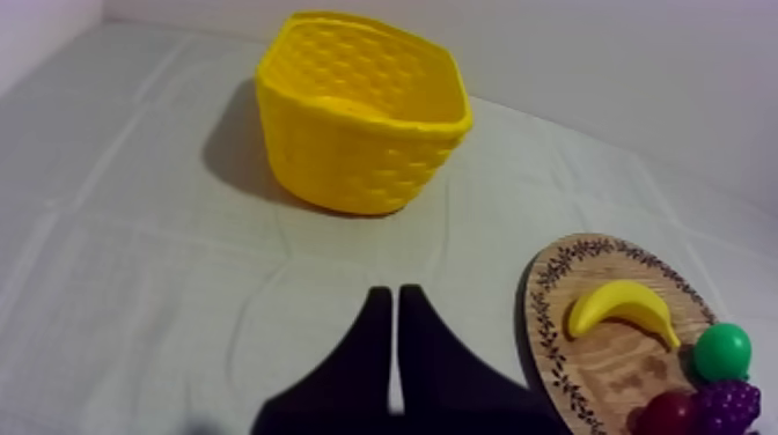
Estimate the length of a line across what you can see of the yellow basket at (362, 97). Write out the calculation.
Physical size ~ 16.9 cm
Edge pixels: (256, 77), (448, 152)
Size in the image = sqrt((448 - 256)**2 + (152 - 77)**2) = 206 px
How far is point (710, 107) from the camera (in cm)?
69.7
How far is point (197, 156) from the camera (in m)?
0.417
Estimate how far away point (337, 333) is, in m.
0.319
